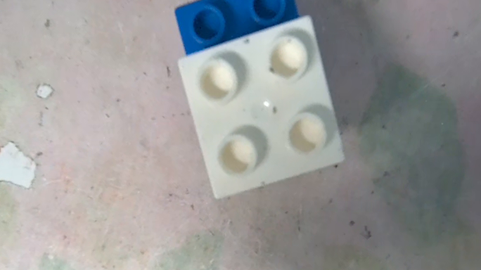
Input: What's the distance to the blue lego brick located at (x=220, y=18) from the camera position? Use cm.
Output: 12.4 cm
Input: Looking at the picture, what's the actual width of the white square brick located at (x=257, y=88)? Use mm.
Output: 32 mm
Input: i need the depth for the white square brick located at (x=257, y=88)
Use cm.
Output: 11.1 cm
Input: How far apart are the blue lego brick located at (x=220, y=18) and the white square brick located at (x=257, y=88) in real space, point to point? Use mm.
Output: 26 mm
